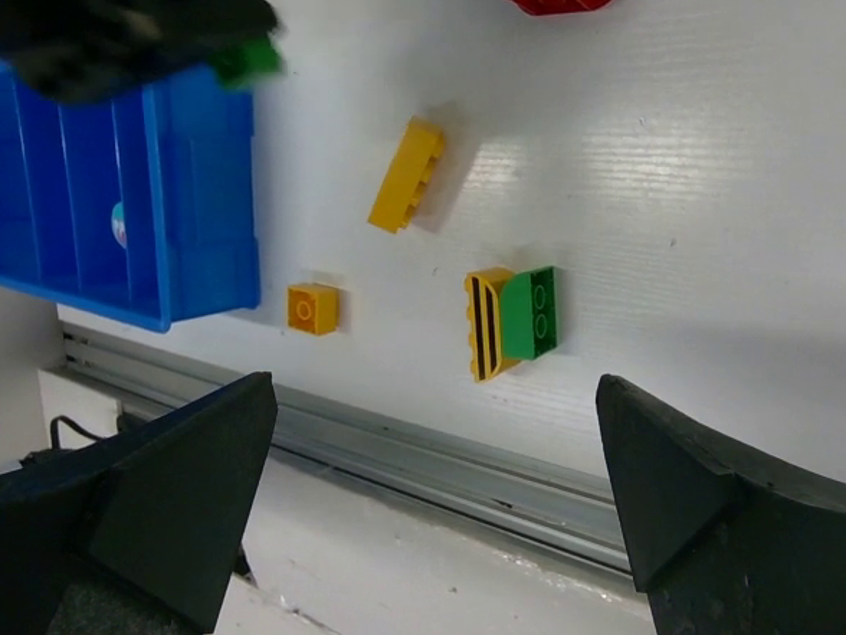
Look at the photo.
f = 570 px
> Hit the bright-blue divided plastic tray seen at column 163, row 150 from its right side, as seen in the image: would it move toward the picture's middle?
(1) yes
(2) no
2
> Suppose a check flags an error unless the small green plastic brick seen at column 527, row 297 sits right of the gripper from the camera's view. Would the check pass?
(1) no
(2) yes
2
